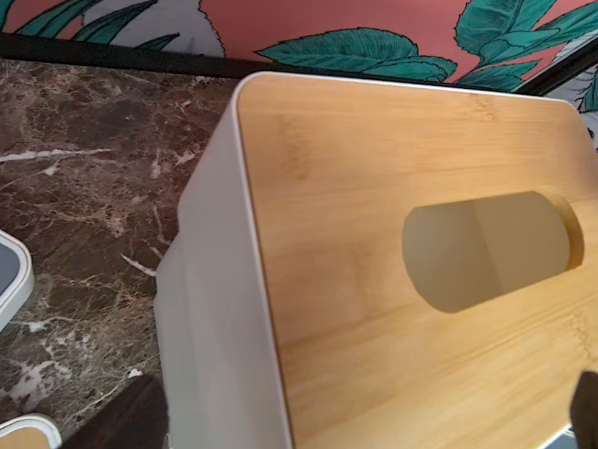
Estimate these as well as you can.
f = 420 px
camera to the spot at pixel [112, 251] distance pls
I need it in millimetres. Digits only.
376
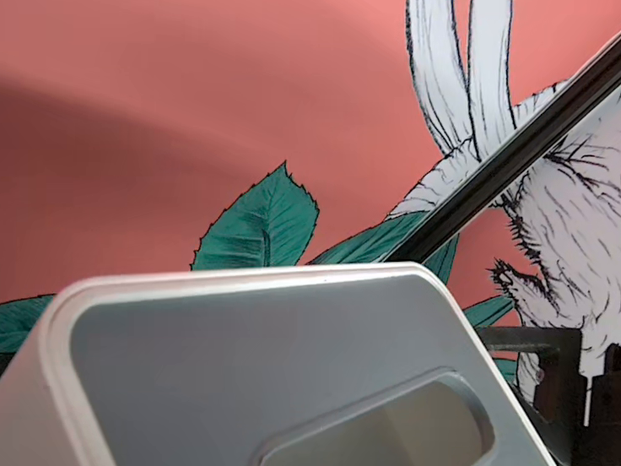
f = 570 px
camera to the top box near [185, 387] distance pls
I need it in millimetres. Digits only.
118
